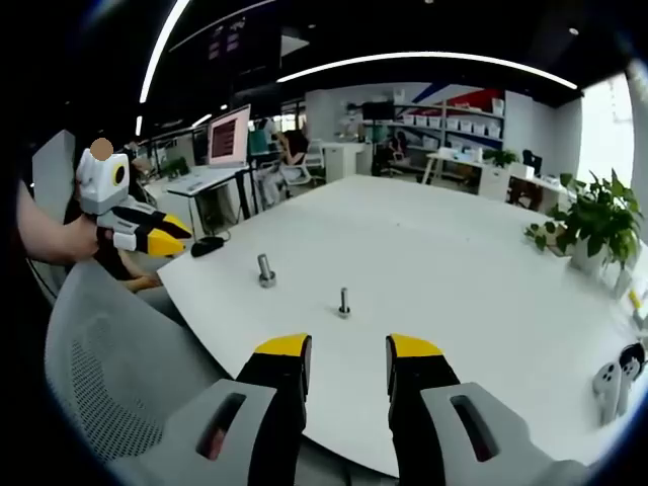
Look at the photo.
Comparing how far the white table at pixel [486, 263] and the slim threaded stud at pixel [344, 302] are from the camera, the farther is the white table.
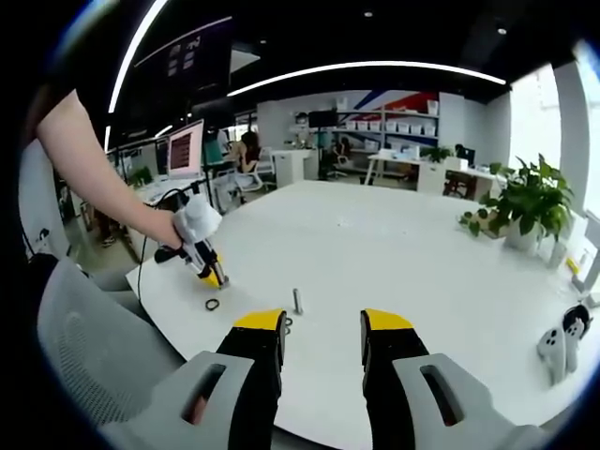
Comparing how far the round white worktop at pixel [394, 245] and pixel [440, 150] are from the camera, the farther is pixel [440, 150].
